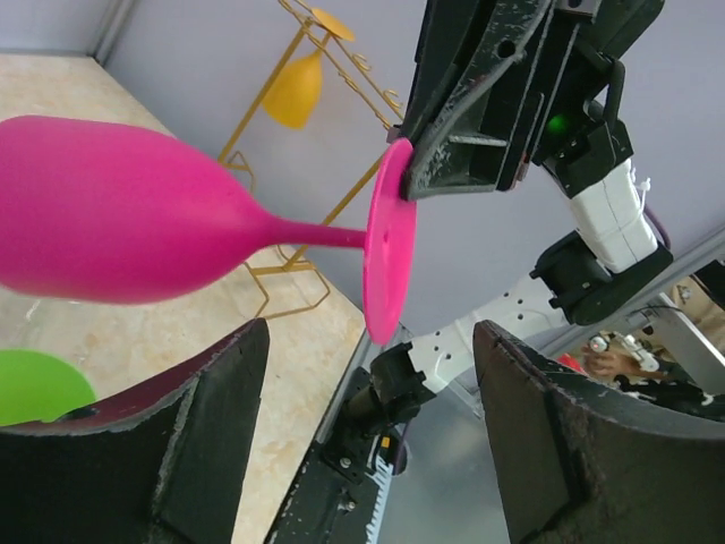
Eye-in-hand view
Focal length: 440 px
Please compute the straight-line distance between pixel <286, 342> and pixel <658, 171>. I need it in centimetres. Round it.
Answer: Around 65cm.
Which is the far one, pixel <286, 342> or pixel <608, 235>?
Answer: Pixel <286, 342>.
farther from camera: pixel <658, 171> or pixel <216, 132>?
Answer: Pixel <216, 132>.
